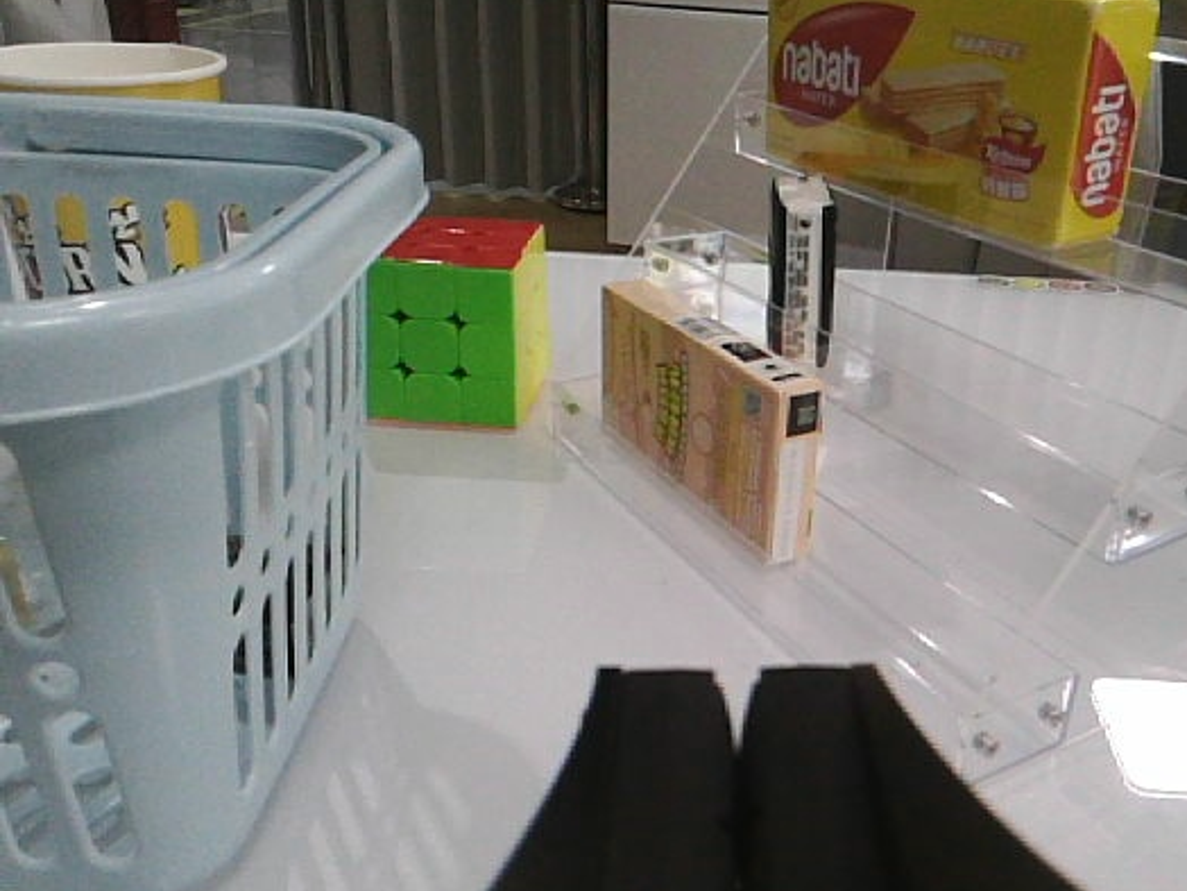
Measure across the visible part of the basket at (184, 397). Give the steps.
Actual size ≈ 25.2 cm
Opposite edges: (211, 105), (211, 873)
Size in the image = 873 - 105 = 768 px
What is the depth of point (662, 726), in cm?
10.2
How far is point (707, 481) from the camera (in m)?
0.504
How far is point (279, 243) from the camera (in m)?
0.257
